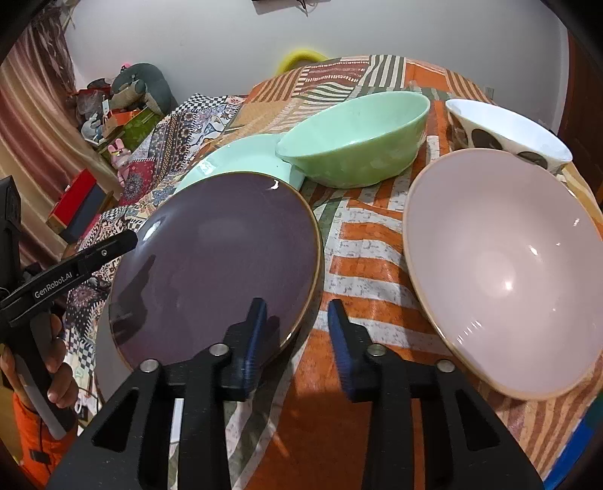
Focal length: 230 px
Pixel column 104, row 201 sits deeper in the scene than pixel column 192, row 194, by 554 millimeters.
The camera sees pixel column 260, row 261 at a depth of 154 millimeters.
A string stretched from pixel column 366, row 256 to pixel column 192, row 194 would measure 163 millimeters.
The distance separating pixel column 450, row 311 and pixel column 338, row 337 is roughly 55 millimeters.
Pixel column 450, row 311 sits 89 millimeters from the camera.
